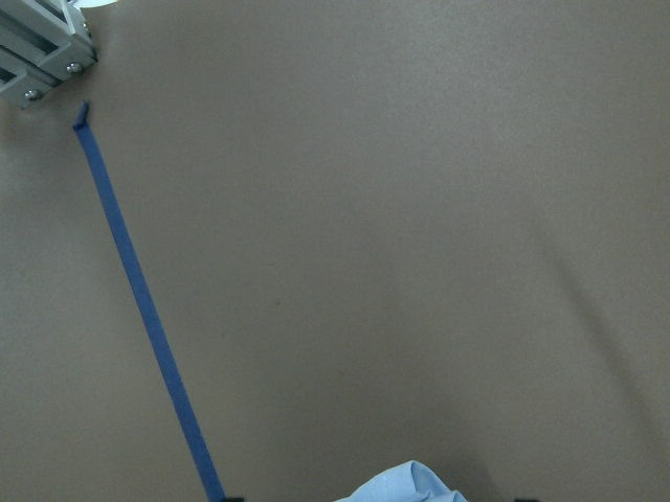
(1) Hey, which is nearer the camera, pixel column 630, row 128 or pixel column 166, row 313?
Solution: Pixel column 630, row 128.
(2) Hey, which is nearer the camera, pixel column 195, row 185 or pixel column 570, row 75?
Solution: Pixel column 570, row 75.
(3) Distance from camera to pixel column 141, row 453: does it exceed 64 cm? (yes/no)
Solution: No.
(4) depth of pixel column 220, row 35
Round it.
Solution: 29 cm.
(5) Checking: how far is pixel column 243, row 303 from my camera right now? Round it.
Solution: 26 cm.
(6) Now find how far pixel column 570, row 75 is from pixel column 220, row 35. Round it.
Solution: 19 cm.
